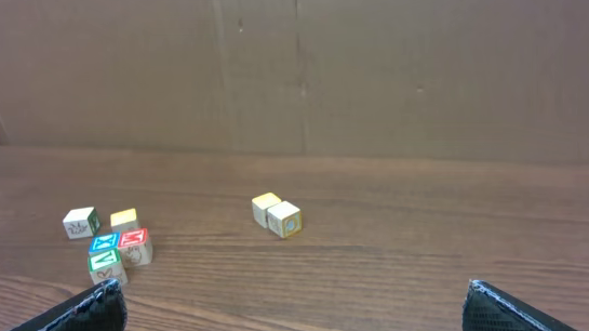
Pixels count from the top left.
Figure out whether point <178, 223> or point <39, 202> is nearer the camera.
point <178, 223>

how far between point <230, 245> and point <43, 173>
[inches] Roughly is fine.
19

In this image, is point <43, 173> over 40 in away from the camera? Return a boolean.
false

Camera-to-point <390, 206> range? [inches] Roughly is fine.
19

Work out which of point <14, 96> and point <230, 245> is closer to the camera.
point <230, 245>

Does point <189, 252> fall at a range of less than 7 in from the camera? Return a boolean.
false

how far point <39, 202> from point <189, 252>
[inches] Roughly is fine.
13

